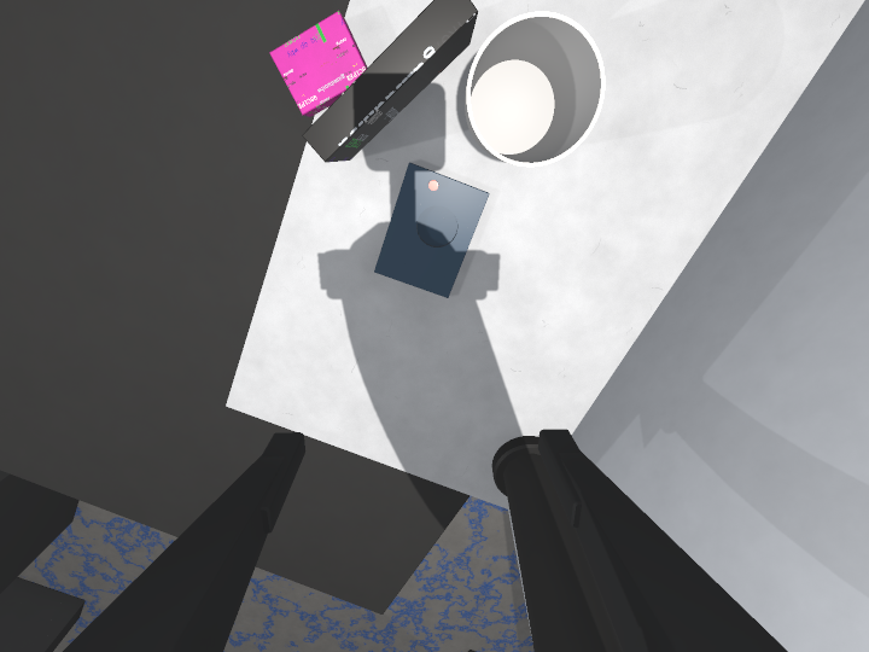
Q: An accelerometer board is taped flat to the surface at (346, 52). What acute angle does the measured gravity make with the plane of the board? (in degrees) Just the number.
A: 90
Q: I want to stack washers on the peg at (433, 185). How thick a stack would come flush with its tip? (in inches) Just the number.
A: 0.3
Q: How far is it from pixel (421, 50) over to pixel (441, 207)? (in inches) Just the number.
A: 6.1
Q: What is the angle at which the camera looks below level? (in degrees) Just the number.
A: 68
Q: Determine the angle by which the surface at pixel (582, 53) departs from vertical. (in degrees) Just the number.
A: 1
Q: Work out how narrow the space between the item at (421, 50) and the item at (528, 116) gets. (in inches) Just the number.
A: 0.7
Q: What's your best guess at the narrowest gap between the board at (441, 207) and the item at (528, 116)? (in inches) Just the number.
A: 1.3
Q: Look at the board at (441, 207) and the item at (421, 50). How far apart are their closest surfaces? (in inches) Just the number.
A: 1.5
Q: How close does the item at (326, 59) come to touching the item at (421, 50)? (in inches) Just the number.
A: 0.4
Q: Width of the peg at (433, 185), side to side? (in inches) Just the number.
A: 0.4
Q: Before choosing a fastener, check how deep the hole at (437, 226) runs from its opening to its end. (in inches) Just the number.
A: 0.3
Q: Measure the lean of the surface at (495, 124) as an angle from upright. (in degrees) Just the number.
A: 90
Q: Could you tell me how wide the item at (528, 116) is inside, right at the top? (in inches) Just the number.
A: 3.5
